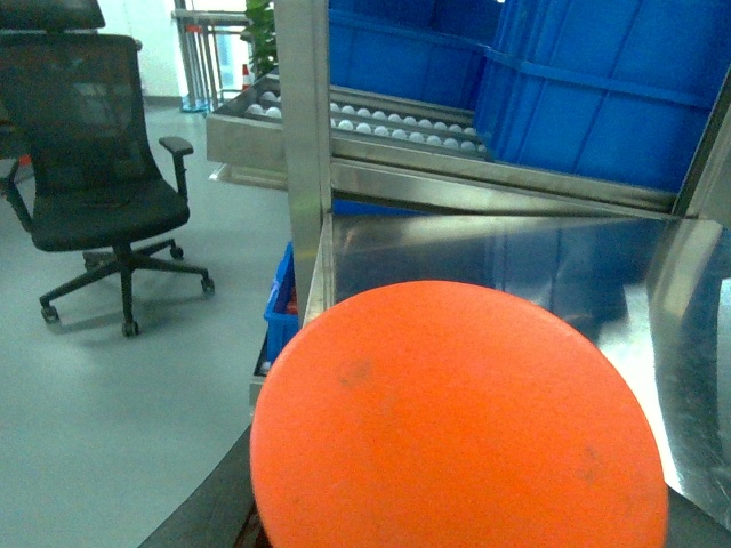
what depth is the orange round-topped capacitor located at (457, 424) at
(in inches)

2.4 inches

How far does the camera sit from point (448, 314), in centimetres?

7.2 centimetres

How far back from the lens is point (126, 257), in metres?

1.794 metres

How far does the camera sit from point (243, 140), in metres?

0.699 metres

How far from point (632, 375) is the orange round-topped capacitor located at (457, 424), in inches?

16.4 inches

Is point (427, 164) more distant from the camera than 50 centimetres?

Yes

